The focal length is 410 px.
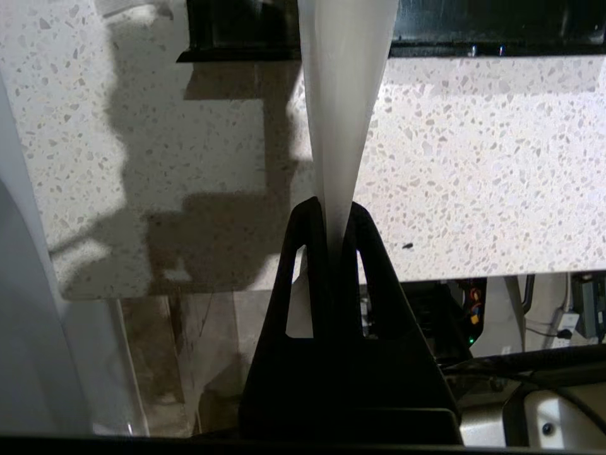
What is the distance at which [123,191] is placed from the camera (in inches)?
8.89

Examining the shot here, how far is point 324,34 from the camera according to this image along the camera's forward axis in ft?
0.361

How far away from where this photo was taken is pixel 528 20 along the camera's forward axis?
205mm

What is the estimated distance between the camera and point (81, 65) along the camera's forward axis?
202 millimetres

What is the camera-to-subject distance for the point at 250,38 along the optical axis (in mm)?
200

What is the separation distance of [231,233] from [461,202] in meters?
0.136

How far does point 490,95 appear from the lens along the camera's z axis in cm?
22.1

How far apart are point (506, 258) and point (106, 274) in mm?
246

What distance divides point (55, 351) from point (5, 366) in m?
0.129

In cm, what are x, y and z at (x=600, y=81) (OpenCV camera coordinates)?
(15.9, -7.8, 22.1)

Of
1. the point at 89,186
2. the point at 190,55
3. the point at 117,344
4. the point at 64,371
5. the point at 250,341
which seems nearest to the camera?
the point at 190,55

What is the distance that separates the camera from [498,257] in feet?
0.843

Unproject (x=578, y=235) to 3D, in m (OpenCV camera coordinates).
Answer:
(0.170, 0.005, 0.254)

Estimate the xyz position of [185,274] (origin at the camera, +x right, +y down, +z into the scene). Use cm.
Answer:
(-7.1, 2.8, 24.6)

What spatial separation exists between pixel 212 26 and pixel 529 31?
0.157 meters

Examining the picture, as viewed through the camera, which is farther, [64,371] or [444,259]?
[64,371]

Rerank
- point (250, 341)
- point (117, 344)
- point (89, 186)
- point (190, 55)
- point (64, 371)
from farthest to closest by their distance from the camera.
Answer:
point (250, 341)
point (64, 371)
point (117, 344)
point (89, 186)
point (190, 55)

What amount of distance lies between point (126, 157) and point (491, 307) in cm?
95.8

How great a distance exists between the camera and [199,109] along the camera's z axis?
214 millimetres

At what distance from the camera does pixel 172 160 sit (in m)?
0.222

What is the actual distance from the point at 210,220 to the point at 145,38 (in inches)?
3.89

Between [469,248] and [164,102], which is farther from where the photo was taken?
[469,248]

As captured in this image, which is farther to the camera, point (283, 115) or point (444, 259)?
point (444, 259)
